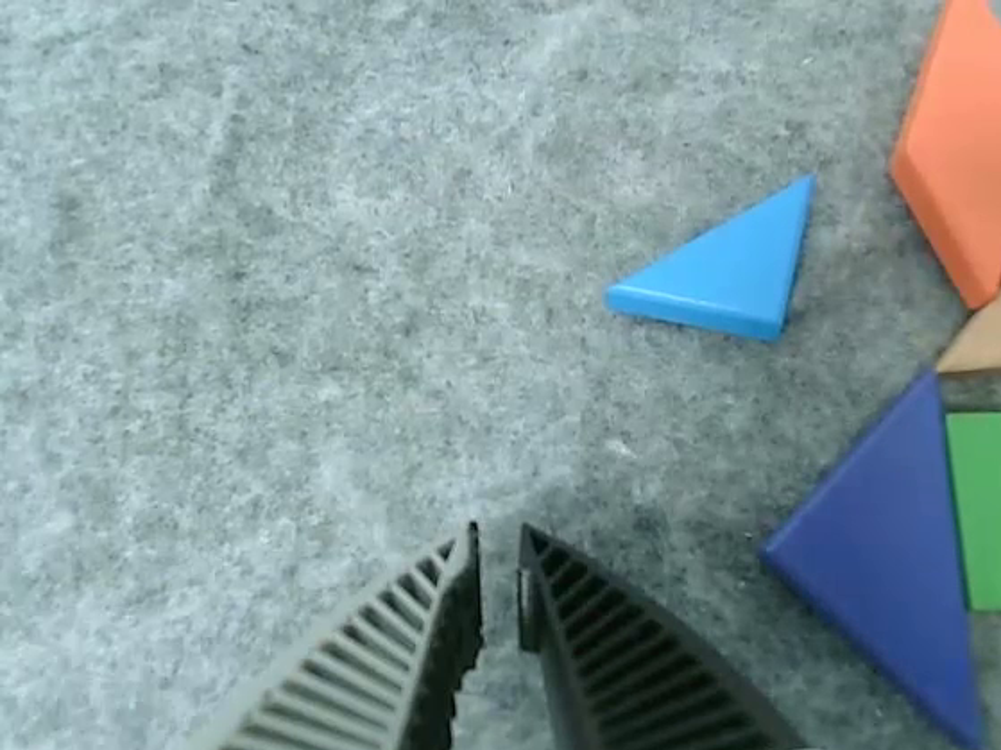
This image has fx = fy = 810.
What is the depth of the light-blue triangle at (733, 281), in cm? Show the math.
Physical size ≈ 2.5 cm
Edge pixels: (705, 232), (767, 339)
Size in pixels = √((767 − 705)² + (339 − 232)²) = 124 px
Depth = focal length × physical size ÷ size in pixels = 810 × 2.5 ÷ 124 = 16.3 cm
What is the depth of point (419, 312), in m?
0.17
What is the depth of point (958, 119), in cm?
16.3
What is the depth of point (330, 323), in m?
0.17
